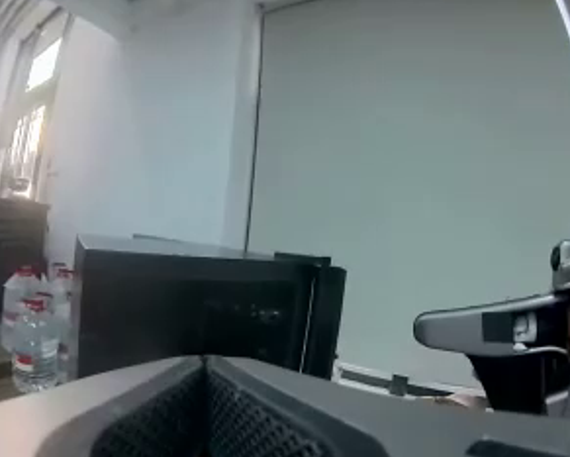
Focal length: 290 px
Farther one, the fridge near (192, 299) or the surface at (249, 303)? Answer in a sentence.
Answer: Of the pair the fridge near (192, 299) and the surface at (249, 303), the one farther out is the surface at (249, 303).
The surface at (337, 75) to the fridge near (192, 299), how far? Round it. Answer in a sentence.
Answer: The estimated distance from the fridge near (192, 299) to the surface at (337, 75) is 6 feet.
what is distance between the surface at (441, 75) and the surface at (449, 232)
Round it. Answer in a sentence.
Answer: Taking depth into account, the surface at (441, 75) and the surface at (449, 232) are 3 feet apart.
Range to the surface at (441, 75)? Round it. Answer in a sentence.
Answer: The estimated depth of the surface at (441, 75) from the camera is 5 feet.
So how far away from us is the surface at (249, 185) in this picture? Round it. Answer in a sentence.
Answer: The estimated depth of the surface at (249, 185) from the camera is 6 feet.
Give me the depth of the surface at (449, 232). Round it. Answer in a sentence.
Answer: The distance between the camera and the surface at (449, 232) comes out to 5 feet.
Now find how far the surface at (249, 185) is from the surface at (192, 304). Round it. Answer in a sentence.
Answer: The distance separating the surface at (192, 304) and the surface at (249, 185) is roughly 5 feet.
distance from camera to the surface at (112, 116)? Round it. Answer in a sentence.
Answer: The distance between the camera and the surface at (112, 116) comes out to 7 feet.
